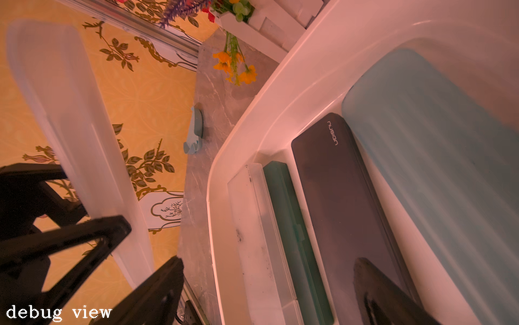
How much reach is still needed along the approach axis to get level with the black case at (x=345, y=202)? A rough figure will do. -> 0.08 metres.
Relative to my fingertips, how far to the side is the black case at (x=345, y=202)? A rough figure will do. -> 0.08 metres right.
